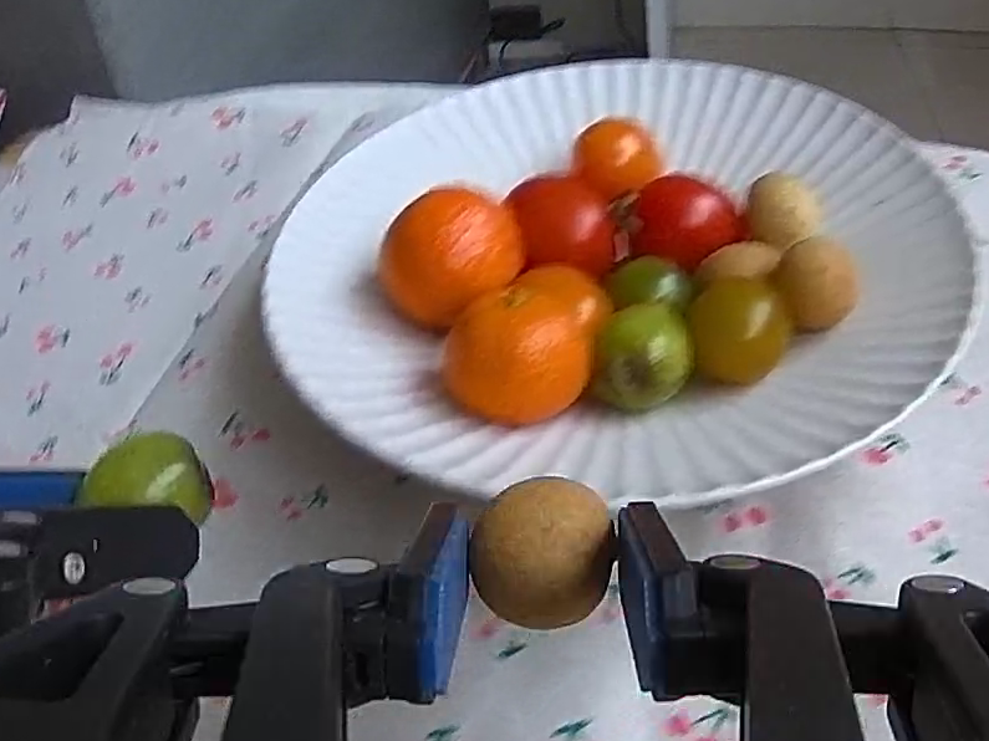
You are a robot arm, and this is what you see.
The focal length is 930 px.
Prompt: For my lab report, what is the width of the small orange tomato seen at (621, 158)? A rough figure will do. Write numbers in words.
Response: one inch

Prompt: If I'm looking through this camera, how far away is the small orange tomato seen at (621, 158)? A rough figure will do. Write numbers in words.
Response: twelve inches

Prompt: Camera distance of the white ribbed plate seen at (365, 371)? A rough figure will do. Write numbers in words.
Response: ten inches

